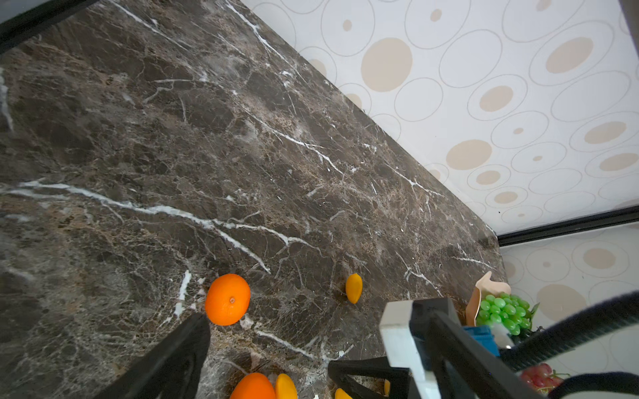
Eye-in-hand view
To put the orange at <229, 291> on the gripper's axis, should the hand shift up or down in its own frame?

Down.

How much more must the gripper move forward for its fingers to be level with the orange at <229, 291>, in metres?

0.097m.

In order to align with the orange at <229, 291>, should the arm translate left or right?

Left.

